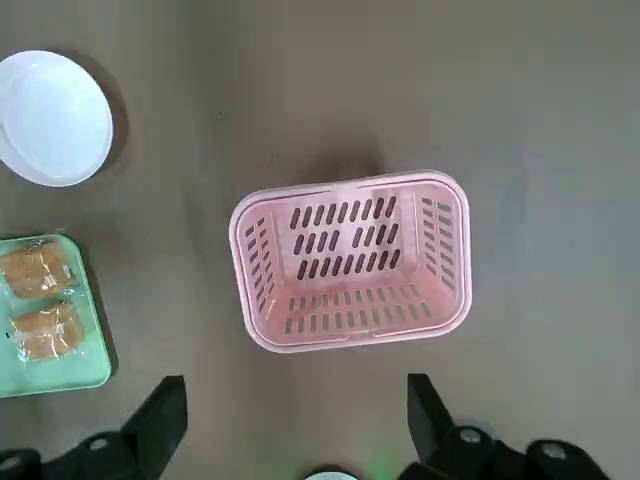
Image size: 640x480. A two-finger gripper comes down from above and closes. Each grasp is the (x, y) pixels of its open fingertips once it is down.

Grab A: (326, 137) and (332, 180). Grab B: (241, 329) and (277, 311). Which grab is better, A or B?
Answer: B

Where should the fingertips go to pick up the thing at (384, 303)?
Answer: [[334, 169], [337, 201]]

